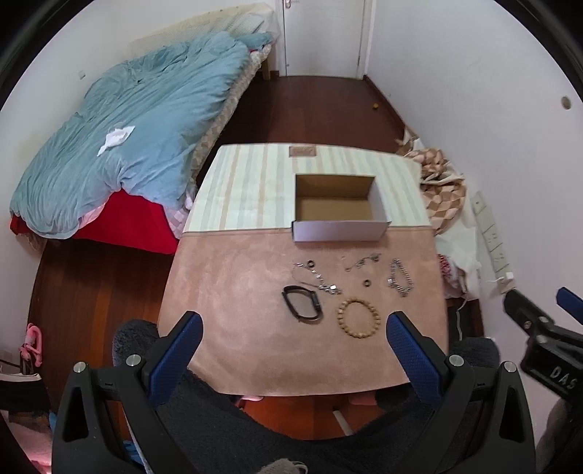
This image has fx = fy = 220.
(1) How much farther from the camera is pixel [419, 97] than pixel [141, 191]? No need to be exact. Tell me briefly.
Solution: Pixel [419, 97] sits 58 cm further back.
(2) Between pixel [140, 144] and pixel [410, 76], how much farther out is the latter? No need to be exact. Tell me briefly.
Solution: Looks like 62 cm.
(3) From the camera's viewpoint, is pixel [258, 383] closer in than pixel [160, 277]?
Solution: Yes.
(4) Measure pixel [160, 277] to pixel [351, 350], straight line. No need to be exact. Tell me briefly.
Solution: roughly 89 cm
